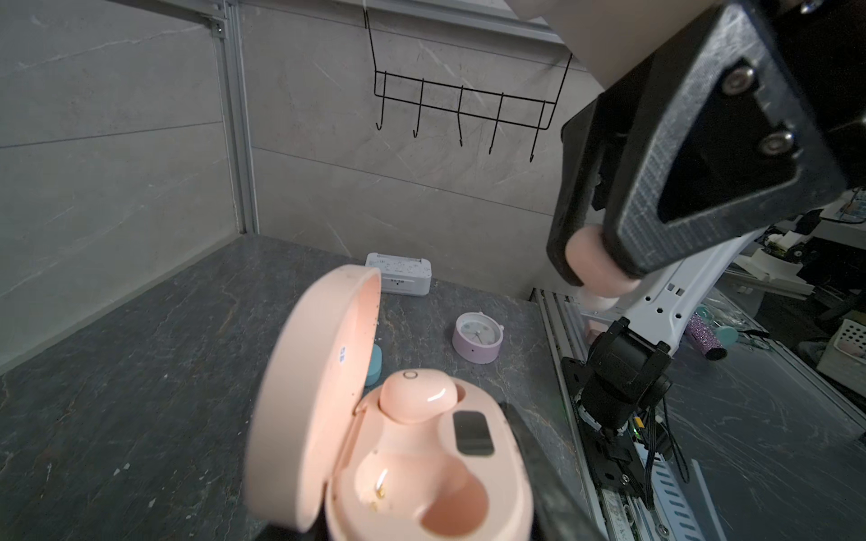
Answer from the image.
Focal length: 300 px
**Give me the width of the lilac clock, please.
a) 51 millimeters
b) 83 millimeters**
b) 83 millimeters

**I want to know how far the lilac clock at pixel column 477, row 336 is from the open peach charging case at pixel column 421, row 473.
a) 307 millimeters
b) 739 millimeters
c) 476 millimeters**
c) 476 millimeters

